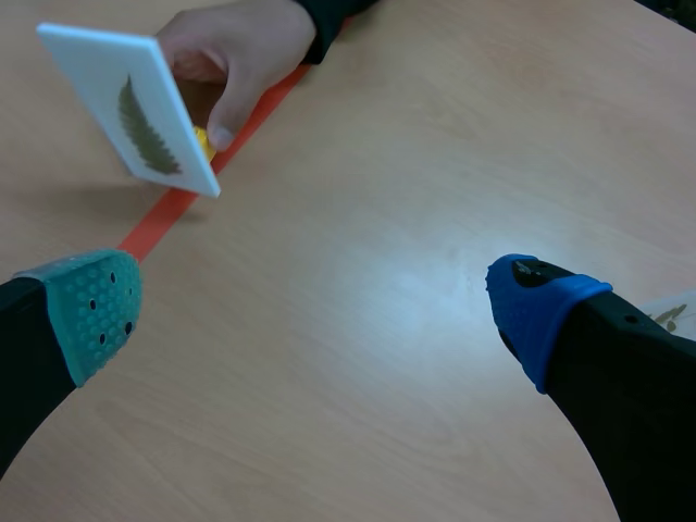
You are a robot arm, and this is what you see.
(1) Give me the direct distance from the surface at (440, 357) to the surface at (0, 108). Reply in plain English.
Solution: Roughly 376 mm in a straight line.
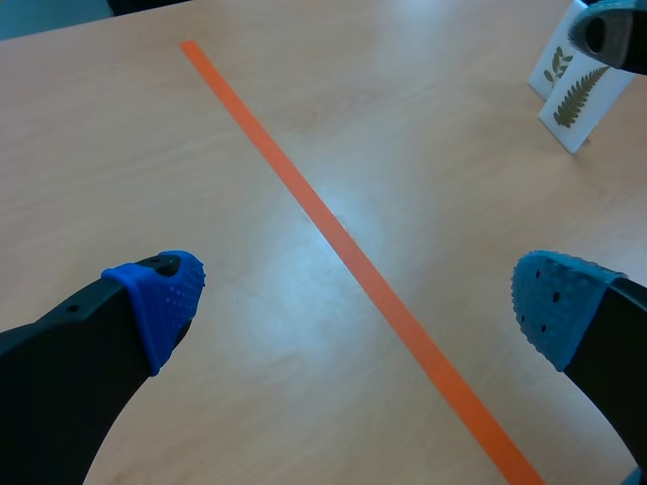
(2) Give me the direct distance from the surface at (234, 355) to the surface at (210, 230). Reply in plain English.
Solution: Roughly 106 mm in a straight line.
